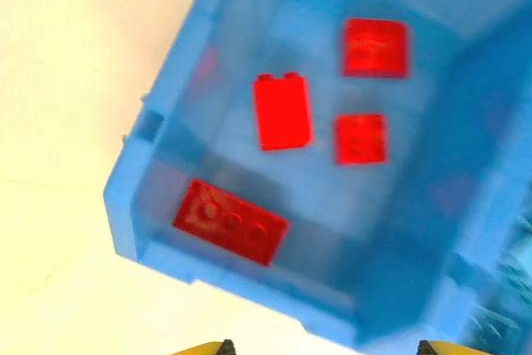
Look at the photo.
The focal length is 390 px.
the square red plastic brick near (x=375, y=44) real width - 4.4 cm.
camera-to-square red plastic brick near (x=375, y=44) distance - 25.9 cm.
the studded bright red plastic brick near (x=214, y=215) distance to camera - 23.8 cm.
